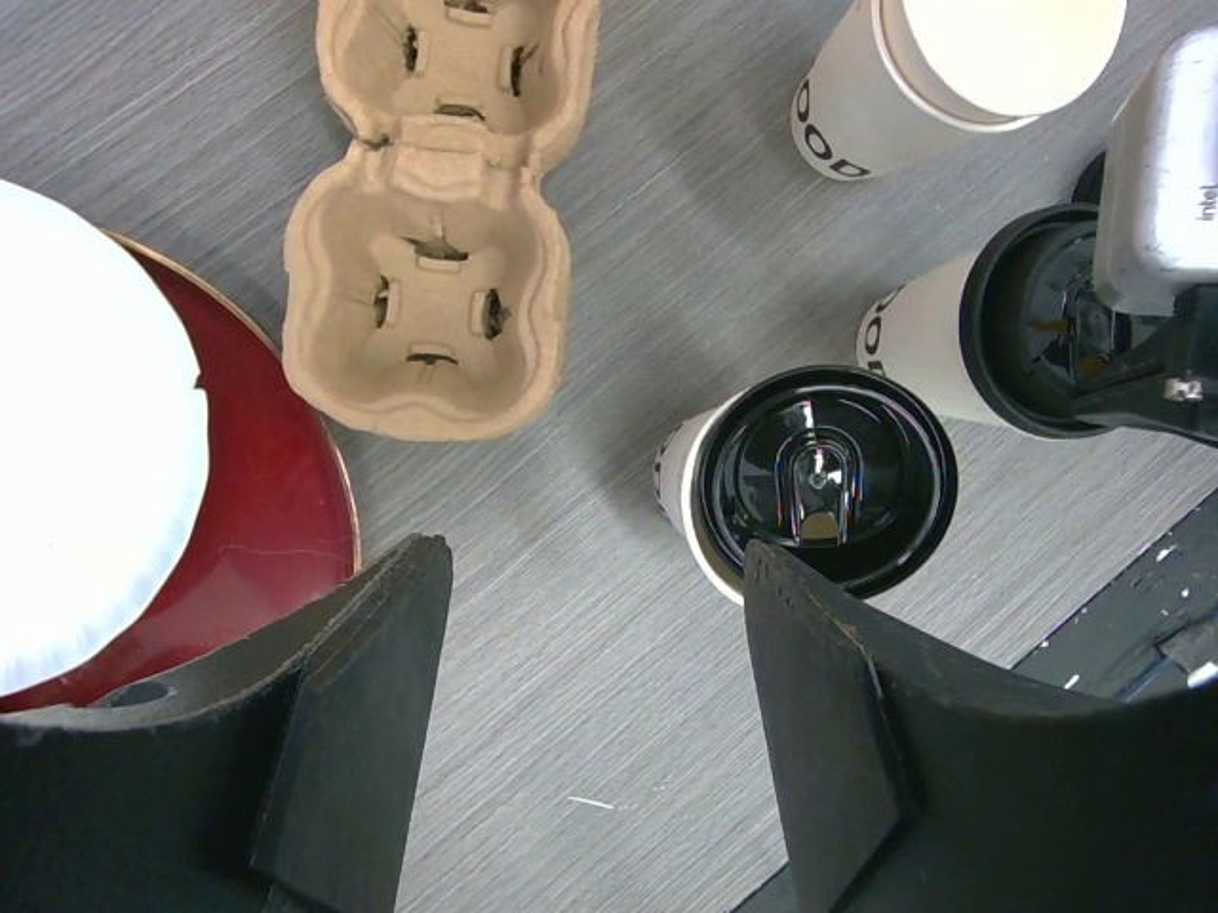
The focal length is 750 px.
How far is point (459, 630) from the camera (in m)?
0.367
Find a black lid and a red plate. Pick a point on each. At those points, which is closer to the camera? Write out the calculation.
Black lid: pixel (826, 465), depth ≈ 27.4 cm
Red plate: pixel (273, 546), depth ≈ 34.5 cm
Compare the depths: 27.4 < 34.5
Answer: black lid
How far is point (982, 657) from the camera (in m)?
0.415
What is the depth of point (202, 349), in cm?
32.2
